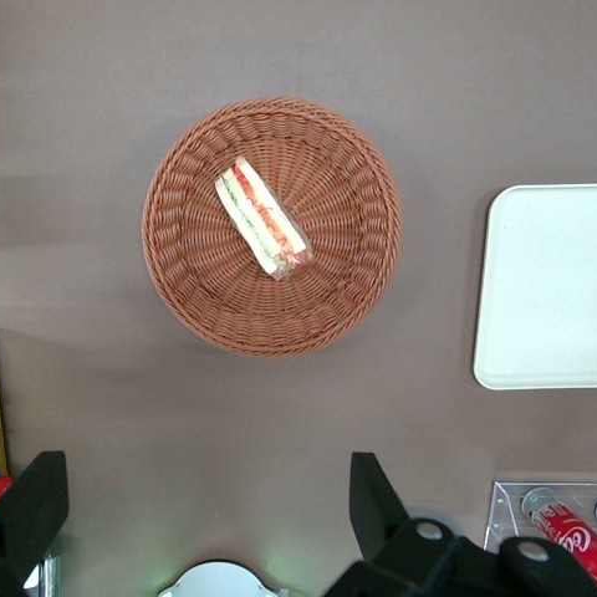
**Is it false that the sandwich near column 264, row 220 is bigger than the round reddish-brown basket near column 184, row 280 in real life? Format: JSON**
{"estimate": "yes"}

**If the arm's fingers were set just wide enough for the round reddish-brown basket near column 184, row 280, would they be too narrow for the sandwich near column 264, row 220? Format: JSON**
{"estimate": "no"}

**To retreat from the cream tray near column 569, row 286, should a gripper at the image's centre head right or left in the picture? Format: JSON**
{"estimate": "left"}

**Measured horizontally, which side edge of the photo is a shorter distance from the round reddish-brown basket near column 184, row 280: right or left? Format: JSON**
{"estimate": "left"}

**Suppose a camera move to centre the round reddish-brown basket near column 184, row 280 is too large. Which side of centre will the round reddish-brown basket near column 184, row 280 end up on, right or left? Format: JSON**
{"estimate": "right"}

